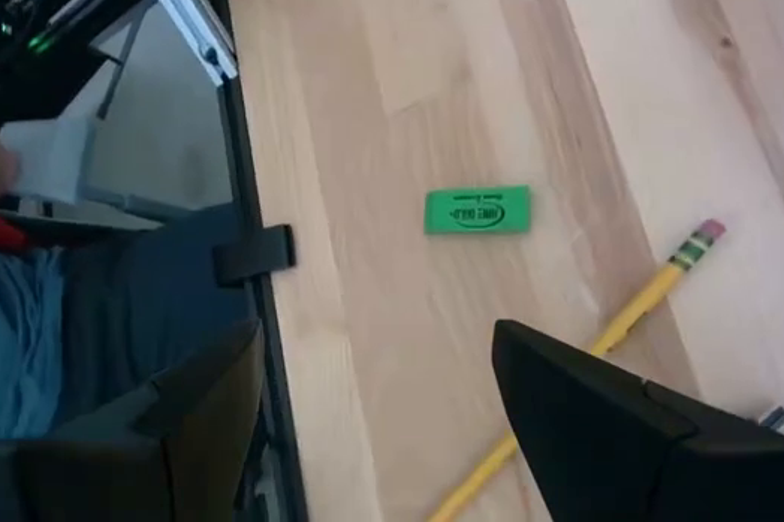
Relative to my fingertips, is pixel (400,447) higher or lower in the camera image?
lower
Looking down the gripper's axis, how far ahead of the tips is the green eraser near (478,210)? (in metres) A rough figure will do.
approximately 0.11 metres
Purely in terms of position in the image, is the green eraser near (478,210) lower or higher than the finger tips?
higher
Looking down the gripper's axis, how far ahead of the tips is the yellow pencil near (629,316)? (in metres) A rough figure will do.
approximately 0.07 metres
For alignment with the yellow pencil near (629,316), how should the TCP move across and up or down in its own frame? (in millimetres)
104 millimetres right and 31 millimetres down
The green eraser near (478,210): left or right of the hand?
right
